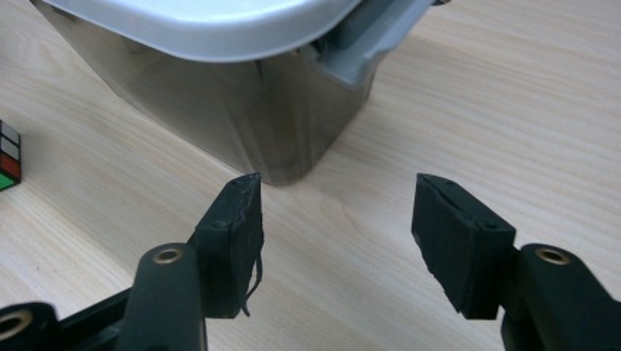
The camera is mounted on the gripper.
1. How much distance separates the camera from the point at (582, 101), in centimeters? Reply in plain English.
The depth is 24.0 centimeters.
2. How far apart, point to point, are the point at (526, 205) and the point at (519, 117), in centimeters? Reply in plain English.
Roughly 7.6 centimeters in a straight line.
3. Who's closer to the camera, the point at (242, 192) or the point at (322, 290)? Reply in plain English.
The point at (242, 192).
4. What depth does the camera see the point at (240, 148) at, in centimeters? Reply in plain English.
Depth: 17.5 centimeters.
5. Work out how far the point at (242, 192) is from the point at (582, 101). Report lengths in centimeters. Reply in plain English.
About 27.9 centimeters apart.
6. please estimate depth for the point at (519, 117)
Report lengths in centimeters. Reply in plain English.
About 23.5 centimeters.
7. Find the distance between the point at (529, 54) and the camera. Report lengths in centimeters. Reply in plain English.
Approximately 27.3 centimeters.
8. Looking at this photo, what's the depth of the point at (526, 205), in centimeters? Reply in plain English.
About 19.6 centimeters.
